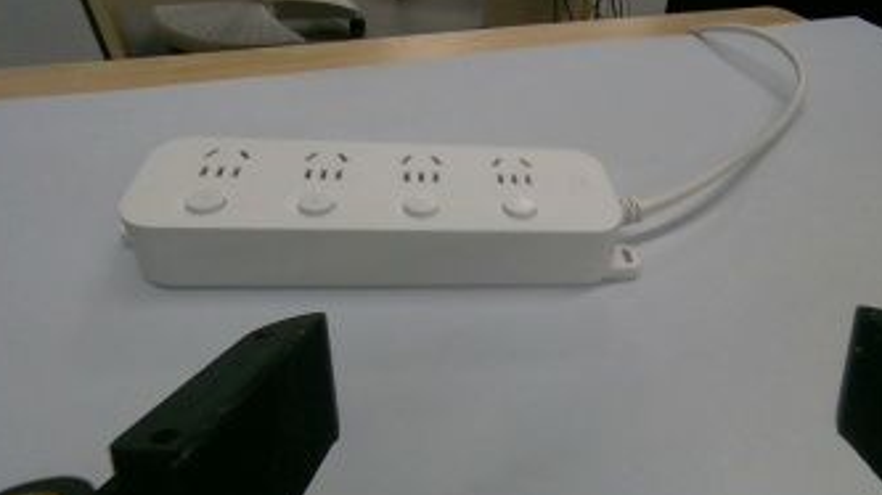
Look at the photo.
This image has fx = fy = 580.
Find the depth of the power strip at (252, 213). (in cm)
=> I'd say 22.5 centimeters.
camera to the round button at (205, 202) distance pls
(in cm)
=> Around 22.2 centimeters.
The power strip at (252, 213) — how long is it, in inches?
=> Roughly 7.8 inches.
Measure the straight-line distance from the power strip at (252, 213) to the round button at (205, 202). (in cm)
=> Just about 1.8 centimeters.
